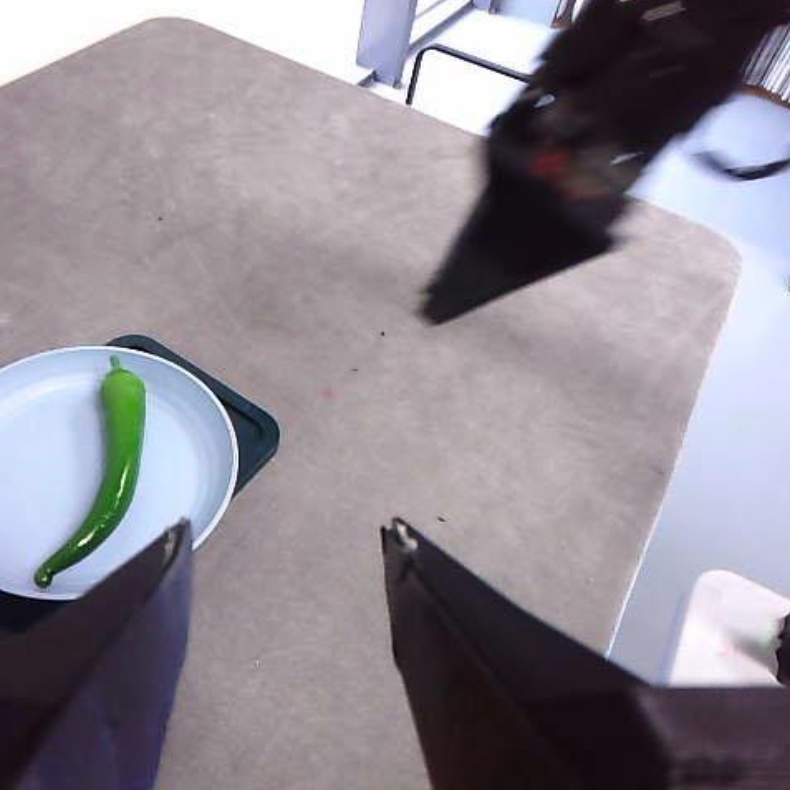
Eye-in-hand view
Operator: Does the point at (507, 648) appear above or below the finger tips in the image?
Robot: below
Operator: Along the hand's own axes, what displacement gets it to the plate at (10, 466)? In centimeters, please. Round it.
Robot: 19 left; 15 down; 35 forward
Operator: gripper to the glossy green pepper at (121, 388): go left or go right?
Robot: left
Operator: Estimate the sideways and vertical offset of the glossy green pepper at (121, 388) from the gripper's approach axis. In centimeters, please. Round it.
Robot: 12 left; 11 down
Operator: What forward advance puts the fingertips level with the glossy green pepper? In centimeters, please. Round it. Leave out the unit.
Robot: 39
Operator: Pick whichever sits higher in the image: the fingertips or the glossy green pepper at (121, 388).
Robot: the glossy green pepper at (121, 388)
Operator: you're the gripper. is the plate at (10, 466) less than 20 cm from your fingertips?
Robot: no
